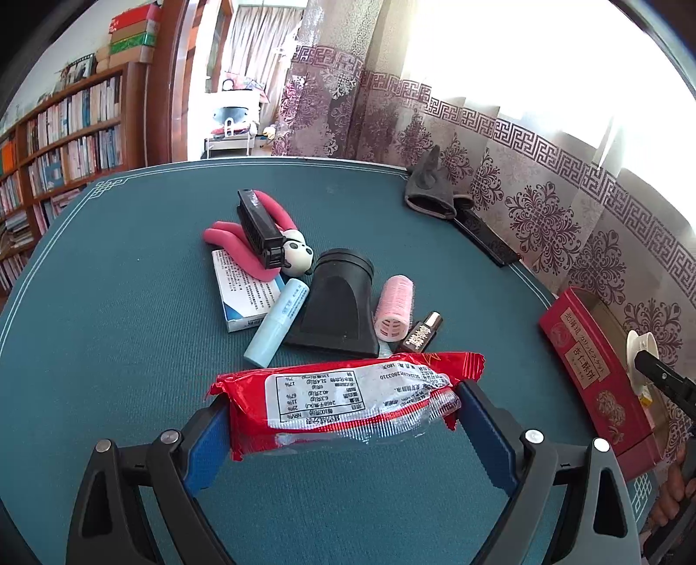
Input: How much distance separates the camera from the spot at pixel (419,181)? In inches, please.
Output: The distance from the camera to the spot at pixel (419,181) is 17.1 inches.
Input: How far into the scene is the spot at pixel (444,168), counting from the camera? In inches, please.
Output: Along the camera's viewing axis, the spot at pixel (444,168) is 20.5 inches out.
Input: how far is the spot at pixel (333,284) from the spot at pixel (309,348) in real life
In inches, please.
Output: The segment joining the spot at pixel (309,348) and the spot at pixel (333,284) has a length of 1.9 inches.
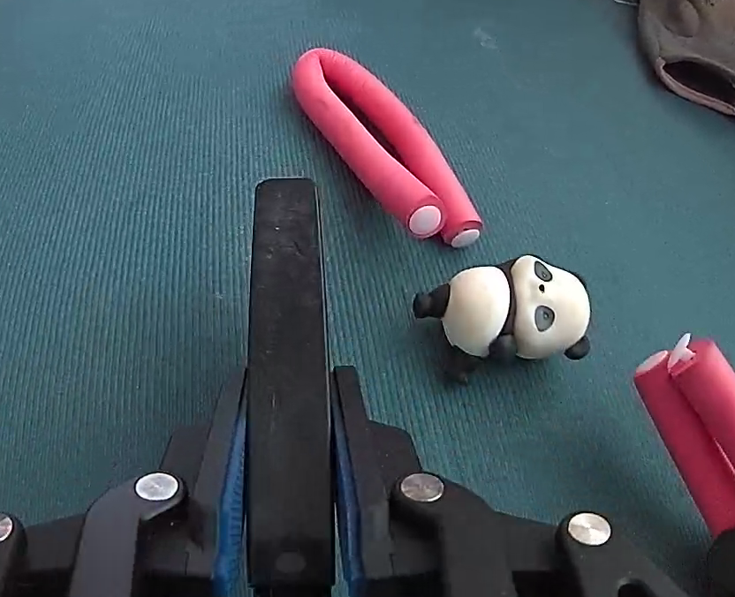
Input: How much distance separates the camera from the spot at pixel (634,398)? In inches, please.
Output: The distance from the camera to the spot at pixel (634,398) is 6.9 inches.
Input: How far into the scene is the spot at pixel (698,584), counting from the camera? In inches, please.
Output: Along the camera's viewing axis, the spot at pixel (698,584) is 5.4 inches out.
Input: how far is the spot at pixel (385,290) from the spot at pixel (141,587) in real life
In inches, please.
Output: The segment joining the spot at pixel (141,587) and the spot at pixel (385,290) has a length of 5.4 inches.
